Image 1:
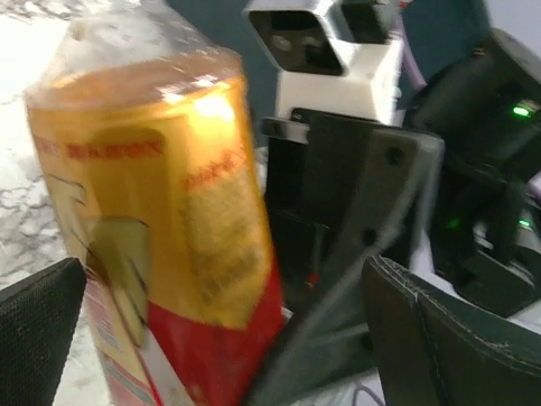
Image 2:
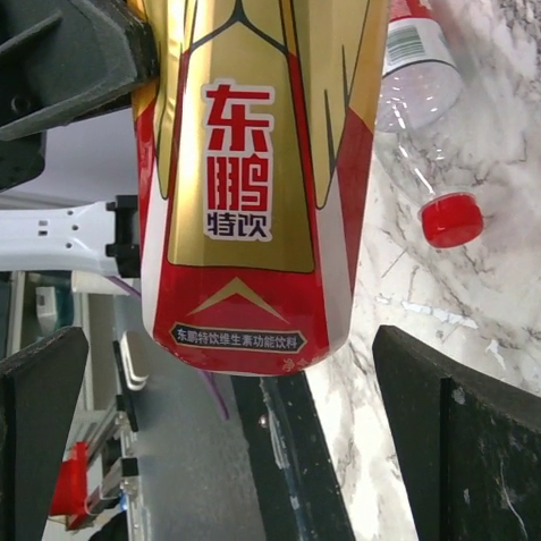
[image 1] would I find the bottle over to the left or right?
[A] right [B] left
[B]
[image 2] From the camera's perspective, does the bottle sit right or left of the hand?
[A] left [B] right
[B]
